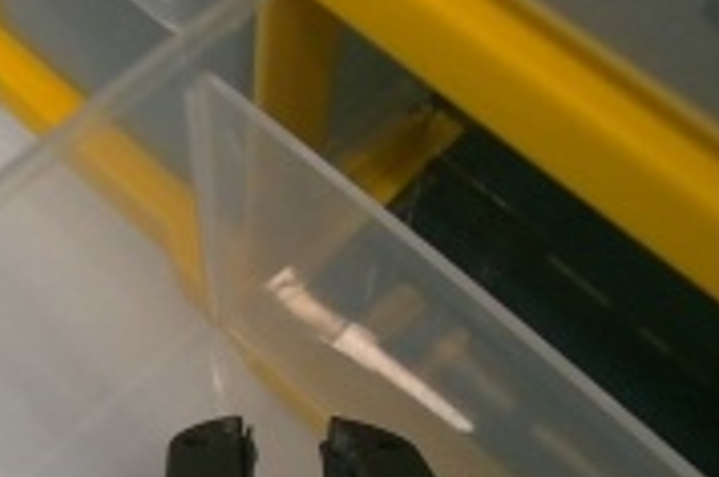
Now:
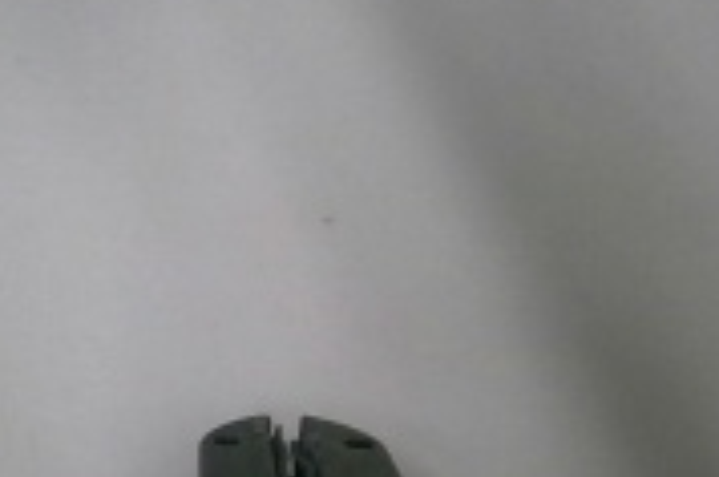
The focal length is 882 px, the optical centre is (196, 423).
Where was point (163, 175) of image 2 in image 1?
out of view
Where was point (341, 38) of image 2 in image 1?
out of view
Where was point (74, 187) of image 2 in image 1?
out of view
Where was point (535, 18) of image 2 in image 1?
out of view
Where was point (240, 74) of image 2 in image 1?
out of view
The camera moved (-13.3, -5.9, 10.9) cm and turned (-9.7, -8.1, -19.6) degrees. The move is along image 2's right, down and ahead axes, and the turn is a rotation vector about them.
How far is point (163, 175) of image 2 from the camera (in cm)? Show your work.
Same point in image 1: out of view, so can't triangulate
Depth by eye: about 12.4 cm
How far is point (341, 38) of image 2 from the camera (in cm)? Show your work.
Same point in image 1: out of view, so can't triangulate
Depth by eye: about 12.6 cm
